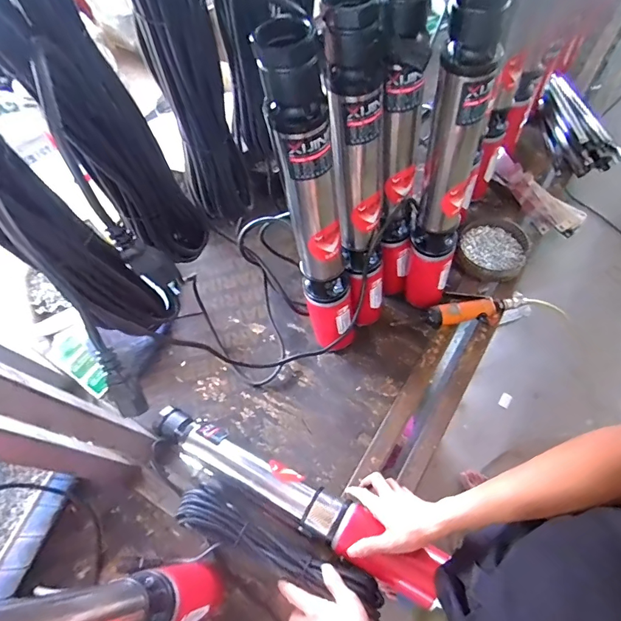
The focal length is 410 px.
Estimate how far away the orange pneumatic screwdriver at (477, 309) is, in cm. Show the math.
Edges: (427, 312), (529, 305)
Actual span across the view: about 19.9 cm
Apparent span = sqrt((529 - 427)^2 + (312 - 305)^2) = 102 px
Distance = focal length * actual span / apparent span = 410 * 19.9 / 102 = 80.0 cm
